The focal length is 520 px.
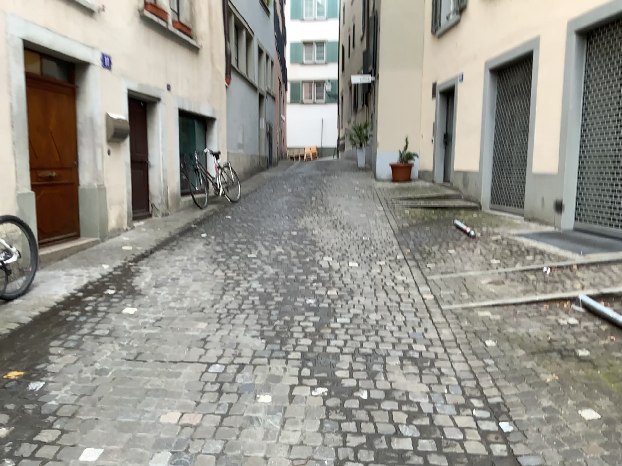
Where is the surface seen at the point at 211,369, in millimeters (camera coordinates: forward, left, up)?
(3000, 550, -791)

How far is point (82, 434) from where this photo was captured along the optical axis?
2367 mm

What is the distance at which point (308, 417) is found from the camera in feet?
8.30

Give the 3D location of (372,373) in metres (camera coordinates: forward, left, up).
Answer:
(2.97, -0.38, -0.81)

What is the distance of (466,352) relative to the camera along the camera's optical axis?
10.7ft

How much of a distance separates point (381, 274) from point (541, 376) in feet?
7.02

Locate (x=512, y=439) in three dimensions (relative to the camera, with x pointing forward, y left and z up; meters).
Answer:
(2.37, -0.95, -0.95)

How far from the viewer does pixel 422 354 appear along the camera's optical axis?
3232mm

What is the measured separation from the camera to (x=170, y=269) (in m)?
4.99

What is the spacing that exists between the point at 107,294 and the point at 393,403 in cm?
264

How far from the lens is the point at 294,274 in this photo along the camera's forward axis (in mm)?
4871

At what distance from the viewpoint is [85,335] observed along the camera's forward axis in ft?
11.2

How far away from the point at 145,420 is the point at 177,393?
268 millimetres

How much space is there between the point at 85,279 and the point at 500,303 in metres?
3.56

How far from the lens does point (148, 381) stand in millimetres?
2852

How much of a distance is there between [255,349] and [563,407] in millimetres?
1757

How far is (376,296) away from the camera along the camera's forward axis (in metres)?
4.30

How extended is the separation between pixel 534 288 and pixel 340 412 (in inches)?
98.3
